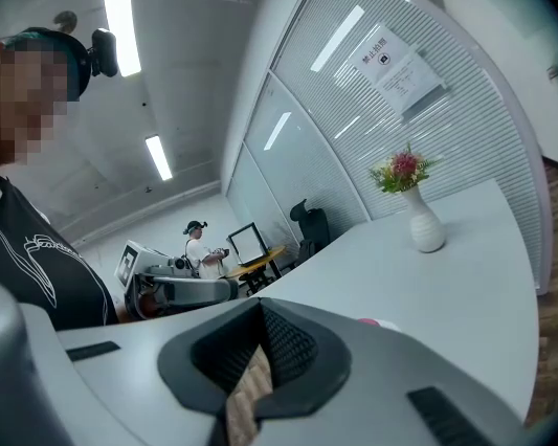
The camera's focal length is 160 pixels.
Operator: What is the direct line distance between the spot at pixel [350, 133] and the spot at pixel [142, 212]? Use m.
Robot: about 4.829 m
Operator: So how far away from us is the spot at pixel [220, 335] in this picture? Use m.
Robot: about 0.067 m
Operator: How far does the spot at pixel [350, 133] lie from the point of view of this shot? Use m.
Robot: about 1.005 m
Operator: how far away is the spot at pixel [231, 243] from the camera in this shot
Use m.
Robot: about 2.142 m
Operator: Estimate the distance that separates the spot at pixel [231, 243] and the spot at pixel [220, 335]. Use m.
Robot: about 2.180 m
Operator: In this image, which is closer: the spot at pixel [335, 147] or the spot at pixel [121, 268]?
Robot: the spot at pixel [121, 268]
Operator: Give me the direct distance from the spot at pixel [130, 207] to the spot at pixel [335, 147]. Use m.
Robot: about 5.048 m
